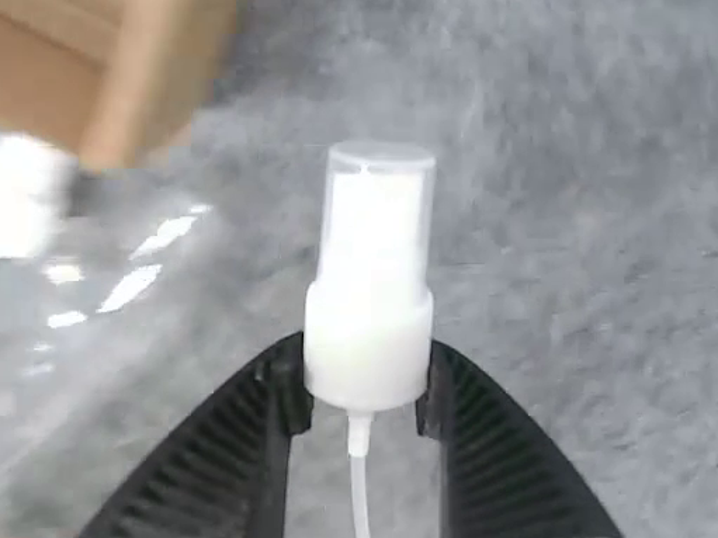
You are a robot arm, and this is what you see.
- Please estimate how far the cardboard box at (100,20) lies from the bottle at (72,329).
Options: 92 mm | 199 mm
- 92 mm
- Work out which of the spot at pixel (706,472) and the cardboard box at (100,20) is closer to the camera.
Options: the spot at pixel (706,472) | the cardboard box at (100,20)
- the cardboard box at (100,20)
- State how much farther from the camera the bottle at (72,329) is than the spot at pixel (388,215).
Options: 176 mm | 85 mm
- 85 mm
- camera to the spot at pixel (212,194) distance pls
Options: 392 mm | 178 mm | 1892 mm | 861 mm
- 178 mm
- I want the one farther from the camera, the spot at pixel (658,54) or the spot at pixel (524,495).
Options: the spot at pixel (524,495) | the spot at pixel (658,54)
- the spot at pixel (658,54)
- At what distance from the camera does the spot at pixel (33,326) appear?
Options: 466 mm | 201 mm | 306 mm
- 201 mm
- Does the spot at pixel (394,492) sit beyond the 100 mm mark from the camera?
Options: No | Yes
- Yes
